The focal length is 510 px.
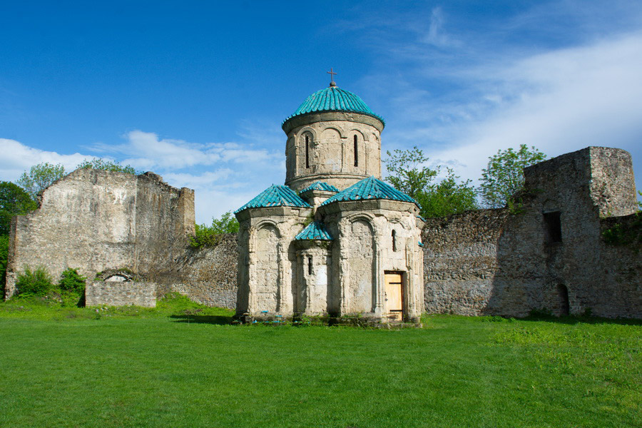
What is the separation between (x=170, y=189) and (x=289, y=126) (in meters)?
12.9

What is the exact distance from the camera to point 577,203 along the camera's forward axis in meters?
16.1

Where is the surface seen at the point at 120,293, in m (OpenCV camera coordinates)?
(-8.55, 3.40, 22.00)

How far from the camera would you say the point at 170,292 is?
2653 centimetres

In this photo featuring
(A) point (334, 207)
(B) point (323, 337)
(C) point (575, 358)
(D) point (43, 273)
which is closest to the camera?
(C) point (575, 358)

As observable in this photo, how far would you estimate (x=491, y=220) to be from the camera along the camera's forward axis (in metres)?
18.9

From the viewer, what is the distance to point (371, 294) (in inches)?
533

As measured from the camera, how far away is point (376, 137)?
1745 centimetres

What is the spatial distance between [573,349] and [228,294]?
18.5 metres

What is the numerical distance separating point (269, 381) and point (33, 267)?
22.2m

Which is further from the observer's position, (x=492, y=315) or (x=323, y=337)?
(x=492, y=315)

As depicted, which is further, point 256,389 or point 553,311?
point 553,311

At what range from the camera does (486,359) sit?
26.7ft

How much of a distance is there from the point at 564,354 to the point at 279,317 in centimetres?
796

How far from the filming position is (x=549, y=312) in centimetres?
1672

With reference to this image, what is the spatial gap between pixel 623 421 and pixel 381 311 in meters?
8.50

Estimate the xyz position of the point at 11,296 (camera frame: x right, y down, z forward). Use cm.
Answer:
(-1433, 382, 2384)

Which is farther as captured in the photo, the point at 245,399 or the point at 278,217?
the point at 278,217

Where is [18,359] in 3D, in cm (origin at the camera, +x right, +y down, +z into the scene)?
(-494, 238, 840)

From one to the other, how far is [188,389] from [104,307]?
1643 centimetres

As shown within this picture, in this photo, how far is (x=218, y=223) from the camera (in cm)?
3825

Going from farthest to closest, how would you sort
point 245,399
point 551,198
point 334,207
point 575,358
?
point 551,198 > point 334,207 > point 575,358 > point 245,399

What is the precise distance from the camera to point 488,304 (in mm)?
18656
